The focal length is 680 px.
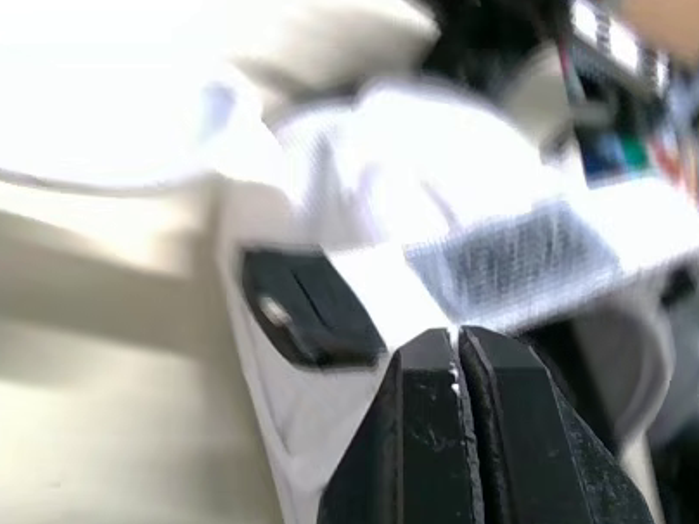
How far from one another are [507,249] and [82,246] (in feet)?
0.44

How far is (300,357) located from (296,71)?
0.20 metres

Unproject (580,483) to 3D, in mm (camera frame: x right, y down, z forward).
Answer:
(22, 21, 61)

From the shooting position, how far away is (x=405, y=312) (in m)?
0.11

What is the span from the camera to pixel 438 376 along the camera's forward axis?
0.241 feet

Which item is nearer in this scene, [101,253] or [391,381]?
[391,381]

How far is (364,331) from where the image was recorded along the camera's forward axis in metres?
0.10

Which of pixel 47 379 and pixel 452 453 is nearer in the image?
pixel 452 453

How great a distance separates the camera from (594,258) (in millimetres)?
120

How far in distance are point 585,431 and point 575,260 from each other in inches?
2.24

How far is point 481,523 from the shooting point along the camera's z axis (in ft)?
0.20

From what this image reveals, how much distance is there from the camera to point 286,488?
148 mm

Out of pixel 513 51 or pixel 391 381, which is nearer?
pixel 391 381

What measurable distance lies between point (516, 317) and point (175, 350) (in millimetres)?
114

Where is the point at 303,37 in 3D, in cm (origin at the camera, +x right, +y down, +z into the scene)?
(-2.0, -9.9, 30.6)

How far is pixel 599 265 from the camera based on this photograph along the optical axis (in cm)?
11.9

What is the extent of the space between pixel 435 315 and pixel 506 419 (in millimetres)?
44

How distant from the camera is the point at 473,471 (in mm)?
64

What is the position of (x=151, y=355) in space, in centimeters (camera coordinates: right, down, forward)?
(-5.5, 2.6, 19.1)

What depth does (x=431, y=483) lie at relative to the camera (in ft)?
0.20
